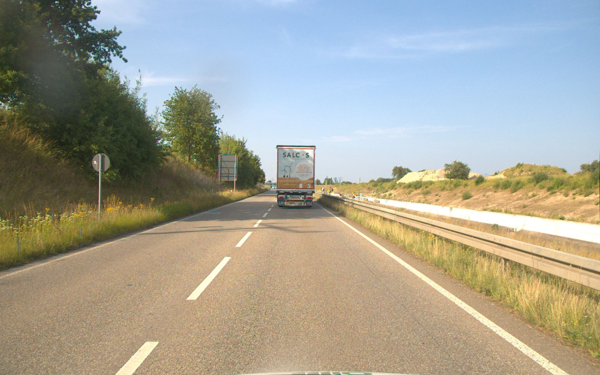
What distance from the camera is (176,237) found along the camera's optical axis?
15299mm

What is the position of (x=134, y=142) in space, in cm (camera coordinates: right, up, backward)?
(-1034, 244, -3054)

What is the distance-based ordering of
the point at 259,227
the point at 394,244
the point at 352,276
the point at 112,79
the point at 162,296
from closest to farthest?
the point at 162,296 < the point at 352,276 < the point at 394,244 < the point at 259,227 < the point at 112,79

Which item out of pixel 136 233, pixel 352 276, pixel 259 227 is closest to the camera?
pixel 352 276

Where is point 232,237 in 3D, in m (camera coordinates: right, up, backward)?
(-2.16, -1.51, -15.15)

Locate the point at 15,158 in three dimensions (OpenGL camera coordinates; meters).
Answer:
(-12.40, 1.05, -21.64)

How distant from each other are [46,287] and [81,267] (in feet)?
6.53

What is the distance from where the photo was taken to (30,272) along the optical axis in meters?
9.21

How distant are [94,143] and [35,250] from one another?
54.8ft

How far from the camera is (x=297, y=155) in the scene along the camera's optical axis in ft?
108

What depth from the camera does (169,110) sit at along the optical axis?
226 ft

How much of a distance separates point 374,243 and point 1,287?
866 centimetres

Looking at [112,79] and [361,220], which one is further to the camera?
[112,79]

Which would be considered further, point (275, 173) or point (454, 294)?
point (275, 173)

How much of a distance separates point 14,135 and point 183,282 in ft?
66.2

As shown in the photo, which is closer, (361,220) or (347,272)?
(347,272)

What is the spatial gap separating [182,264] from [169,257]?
4.26 feet

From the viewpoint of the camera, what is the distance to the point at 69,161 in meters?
25.6

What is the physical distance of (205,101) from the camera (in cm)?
6830

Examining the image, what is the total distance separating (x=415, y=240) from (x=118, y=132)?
22872 millimetres

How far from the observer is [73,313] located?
20.1 ft

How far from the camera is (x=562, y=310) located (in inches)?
216

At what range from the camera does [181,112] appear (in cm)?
6825
